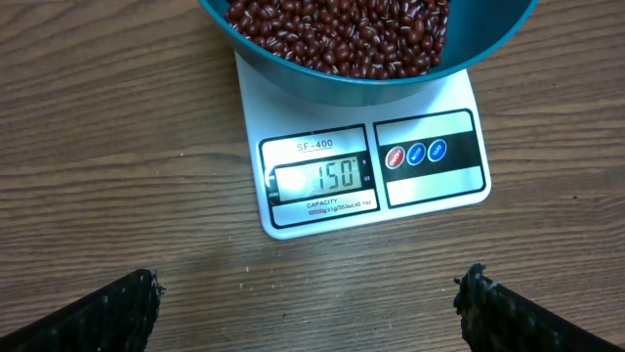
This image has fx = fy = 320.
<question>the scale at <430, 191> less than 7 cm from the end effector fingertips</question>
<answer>no</answer>
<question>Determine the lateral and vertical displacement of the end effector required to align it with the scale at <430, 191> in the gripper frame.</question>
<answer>right 7.5 cm / down 2.6 cm</answer>
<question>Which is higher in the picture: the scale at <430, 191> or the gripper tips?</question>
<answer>the scale at <430, 191></answer>
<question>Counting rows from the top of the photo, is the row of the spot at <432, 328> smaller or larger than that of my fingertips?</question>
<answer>larger</answer>
